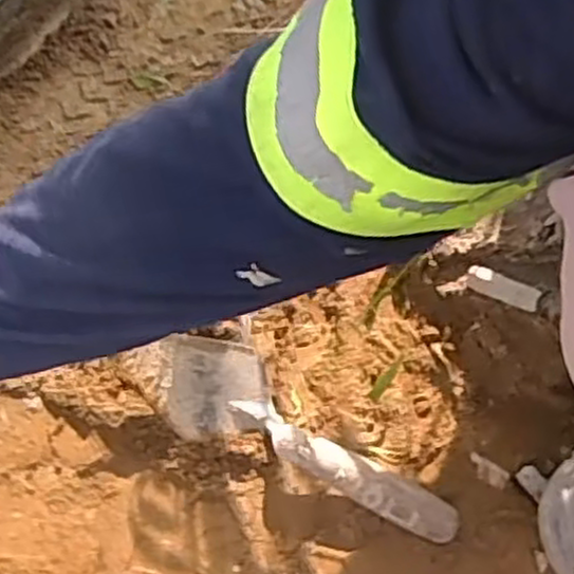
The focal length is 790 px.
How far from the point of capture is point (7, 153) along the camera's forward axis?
74.6 cm

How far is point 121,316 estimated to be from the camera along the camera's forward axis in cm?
34.7

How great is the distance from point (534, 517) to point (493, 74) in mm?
407

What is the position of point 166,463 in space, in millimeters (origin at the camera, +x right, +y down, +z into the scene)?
(-87, 128, 561)

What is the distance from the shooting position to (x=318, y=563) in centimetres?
52.3

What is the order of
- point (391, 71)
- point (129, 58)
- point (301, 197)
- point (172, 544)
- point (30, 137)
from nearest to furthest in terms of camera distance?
point (391, 71) → point (301, 197) → point (172, 544) → point (30, 137) → point (129, 58)

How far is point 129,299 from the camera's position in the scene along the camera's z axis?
1.107ft

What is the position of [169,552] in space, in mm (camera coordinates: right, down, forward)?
(-81, 184, 536)

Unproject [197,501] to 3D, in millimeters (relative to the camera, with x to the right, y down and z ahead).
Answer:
(-64, 153, 553)

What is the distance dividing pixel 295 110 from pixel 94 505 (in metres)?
0.390

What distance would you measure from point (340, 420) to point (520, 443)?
127 millimetres

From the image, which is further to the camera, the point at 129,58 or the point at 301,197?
the point at 129,58

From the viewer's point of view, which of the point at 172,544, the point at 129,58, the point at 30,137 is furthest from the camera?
the point at 129,58

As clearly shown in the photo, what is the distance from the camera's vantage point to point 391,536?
52.8 centimetres

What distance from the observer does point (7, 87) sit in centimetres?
80.5

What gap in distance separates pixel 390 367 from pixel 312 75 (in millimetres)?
362

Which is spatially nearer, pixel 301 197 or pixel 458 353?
pixel 301 197

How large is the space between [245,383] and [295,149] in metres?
0.348

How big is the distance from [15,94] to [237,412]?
1.408 ft

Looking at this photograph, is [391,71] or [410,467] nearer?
[391,71]

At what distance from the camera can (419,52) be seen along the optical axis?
8.23 inches

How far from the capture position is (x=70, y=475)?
563 millimetres

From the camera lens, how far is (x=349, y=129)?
230 millimetres
